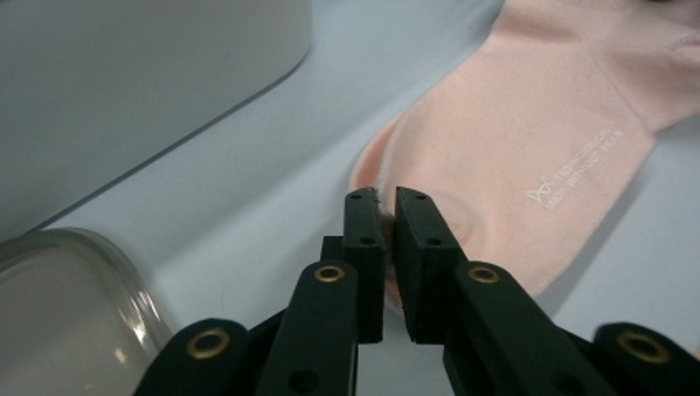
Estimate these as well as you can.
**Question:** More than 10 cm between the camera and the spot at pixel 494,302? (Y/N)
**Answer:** N

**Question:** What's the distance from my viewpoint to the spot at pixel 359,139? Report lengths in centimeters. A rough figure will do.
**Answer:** 15

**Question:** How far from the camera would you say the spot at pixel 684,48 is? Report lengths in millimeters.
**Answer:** 143

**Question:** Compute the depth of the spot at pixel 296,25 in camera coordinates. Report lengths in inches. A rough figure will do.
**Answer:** 6

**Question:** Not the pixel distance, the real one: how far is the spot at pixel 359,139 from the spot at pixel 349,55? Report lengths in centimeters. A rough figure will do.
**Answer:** 5

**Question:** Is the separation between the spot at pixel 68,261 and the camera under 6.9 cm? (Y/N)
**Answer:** N

